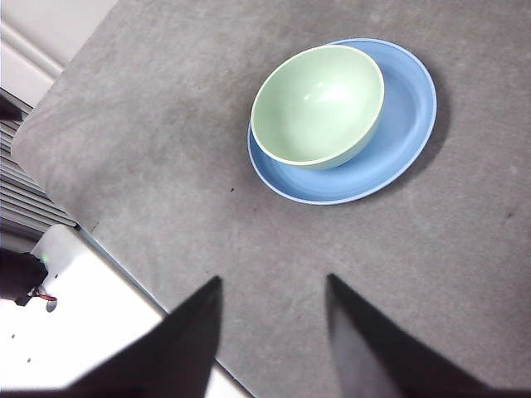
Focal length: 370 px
Query: Does the green bowl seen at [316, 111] sit on the left-hand side of the gripper in this picture? Write 1 for yes and 0 for no.
Result: 0
Query: Lateral shift needed to align the end effector with the blue plate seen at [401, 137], in millimeters? Use a full sentence.
Result: For the fingers to line up with the blue plate, the hand should shift 129 millimetres right.
Query: After a 180 millimetres push forward along its pointing axis, is the end effector still shy of the green bowl? Write 1 for yes and 0 for no.
Result: 1
Query: How deep is the blue plate relative to the fingertips, in the gripper's pointing direction, in millimeters? Use a full sentence.
Result: For the fingertips to be even with the blue plate, the arm must advance 268 millimetres.
Query: Determine the vertical component, in the gripper camera image, of the green bowl's offset from the gripper's pointing line. Report lengths in millimeters. Use a full sentence.
Result: From the hand camera's perspective, the green bowl is offset from the gripper centerline by 9 millimetres up.
